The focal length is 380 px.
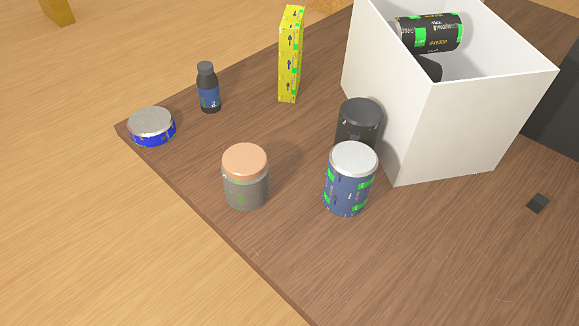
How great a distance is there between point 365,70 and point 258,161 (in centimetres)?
29.0

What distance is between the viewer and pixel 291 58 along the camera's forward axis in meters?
0.74

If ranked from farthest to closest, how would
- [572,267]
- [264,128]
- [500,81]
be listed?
1. [264,128]
2. [572,267]
3. [500,81]

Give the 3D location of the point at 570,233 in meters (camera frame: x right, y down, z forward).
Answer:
(0.456, 0.115, 0.624)

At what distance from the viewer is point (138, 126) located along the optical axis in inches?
27.74

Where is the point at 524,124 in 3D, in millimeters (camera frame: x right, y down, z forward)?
(464, -75, 758)

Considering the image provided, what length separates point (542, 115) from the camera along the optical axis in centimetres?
72.1

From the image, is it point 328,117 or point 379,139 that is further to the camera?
point 328,117

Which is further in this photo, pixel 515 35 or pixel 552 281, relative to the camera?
pixel 515 35

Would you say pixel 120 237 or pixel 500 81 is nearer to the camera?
pixel 500 81

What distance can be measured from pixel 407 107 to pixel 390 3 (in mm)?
272

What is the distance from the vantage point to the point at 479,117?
0.58 meters

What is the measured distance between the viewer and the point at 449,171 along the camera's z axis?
679mm

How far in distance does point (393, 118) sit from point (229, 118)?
0.33 meters

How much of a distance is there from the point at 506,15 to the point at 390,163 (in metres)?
0.76

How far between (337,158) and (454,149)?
0.21 meters

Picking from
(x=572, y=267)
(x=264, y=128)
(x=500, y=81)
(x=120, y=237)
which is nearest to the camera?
(x=500, y=81)

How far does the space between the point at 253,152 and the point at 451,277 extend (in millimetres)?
348

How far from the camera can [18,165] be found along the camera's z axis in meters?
1.62

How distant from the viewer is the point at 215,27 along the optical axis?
2.42 meters

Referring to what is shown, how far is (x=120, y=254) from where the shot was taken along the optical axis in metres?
1.37

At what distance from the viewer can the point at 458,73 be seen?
0.76m

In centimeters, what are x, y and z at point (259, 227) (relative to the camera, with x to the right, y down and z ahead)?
(-4.9, 10.2, 61.2)
